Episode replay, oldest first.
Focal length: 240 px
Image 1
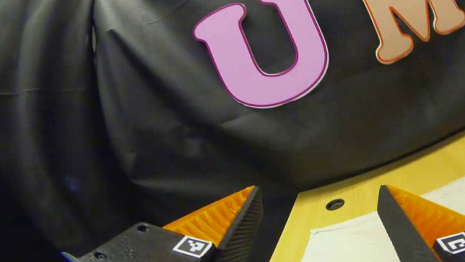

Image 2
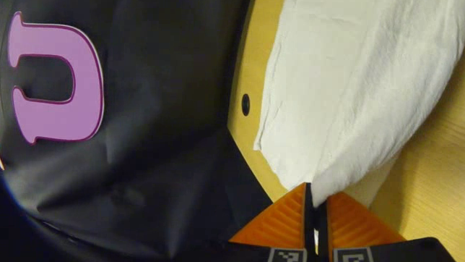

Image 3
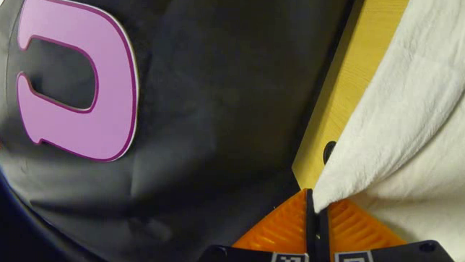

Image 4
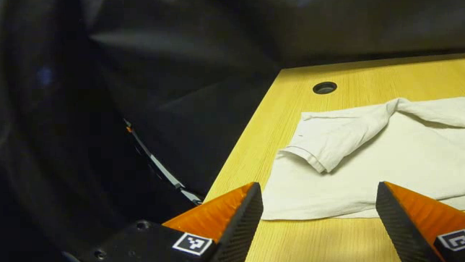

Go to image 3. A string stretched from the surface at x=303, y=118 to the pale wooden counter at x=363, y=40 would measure 208 millimeters.
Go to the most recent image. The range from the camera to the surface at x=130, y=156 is 645 millimeters.
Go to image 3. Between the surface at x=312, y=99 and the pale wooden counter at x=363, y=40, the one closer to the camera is the pale wooden counter at x=363, y=40.
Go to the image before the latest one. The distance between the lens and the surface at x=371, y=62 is 294 millimeters.
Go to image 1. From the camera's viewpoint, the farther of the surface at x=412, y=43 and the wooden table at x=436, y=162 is the wooden table at x=436, y=162.
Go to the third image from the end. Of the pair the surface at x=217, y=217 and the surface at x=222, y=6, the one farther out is the surface at x=217, y=217.
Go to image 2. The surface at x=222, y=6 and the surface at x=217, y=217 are 662 millimeters apart.
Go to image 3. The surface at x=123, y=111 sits 344 millimeters from the camera.
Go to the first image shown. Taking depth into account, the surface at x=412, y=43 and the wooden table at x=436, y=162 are 368 millimeters apart.
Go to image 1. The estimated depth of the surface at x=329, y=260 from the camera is 377 millimeters.
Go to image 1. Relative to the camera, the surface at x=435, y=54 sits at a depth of 353 millimeters.
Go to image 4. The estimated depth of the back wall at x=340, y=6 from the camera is 361 millimeters.
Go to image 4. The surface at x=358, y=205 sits 211 millimeters from the camera.
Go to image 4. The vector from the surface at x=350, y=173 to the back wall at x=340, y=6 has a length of 368 millimeters.
